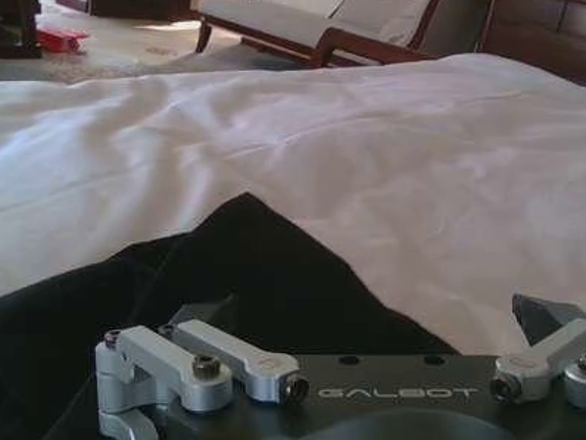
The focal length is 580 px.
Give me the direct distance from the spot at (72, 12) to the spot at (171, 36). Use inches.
~32 in.

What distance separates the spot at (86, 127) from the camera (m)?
~0.50 m.

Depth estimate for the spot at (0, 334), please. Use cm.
~24 cm.

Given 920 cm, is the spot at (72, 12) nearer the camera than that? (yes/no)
Yes.

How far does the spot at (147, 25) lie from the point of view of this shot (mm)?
~4585 mm.

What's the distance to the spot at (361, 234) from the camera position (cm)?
~42 cm.

